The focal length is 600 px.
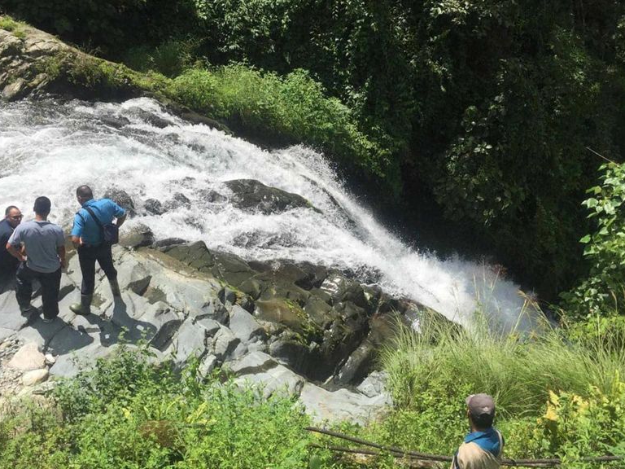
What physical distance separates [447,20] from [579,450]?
973 cm

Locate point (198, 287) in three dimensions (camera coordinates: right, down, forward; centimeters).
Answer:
(-132, 62, 701)

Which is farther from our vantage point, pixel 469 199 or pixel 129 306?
pixel 469 199

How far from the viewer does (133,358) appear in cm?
506

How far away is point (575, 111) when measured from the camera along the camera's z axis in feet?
40.0

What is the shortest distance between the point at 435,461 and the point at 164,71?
11281mm

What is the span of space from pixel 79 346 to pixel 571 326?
203 inches

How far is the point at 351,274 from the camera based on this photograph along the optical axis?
30.3 feet

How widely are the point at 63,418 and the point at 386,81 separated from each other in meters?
9.28

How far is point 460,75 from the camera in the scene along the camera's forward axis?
12.1 meters

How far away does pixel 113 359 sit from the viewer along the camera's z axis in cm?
505

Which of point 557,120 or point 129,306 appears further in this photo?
point 557,120

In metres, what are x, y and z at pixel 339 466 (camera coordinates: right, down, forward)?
(0.18, 1.56, 4.06)

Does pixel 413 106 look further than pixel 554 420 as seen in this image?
Yes

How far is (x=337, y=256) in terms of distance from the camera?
369 inches

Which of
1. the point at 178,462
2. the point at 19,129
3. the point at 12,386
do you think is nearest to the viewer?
the point at 178,462

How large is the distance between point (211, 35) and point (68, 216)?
25.2 ft

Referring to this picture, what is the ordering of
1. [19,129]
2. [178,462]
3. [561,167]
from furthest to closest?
[561,167] → [19,129] → [178,462]

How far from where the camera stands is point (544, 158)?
1179 cm

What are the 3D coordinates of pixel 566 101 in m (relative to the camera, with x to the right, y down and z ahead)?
(5.08, -2.66, 11.99)

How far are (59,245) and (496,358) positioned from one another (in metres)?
4.31

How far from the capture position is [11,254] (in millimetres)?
6060

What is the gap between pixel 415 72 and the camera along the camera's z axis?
38.6 feet
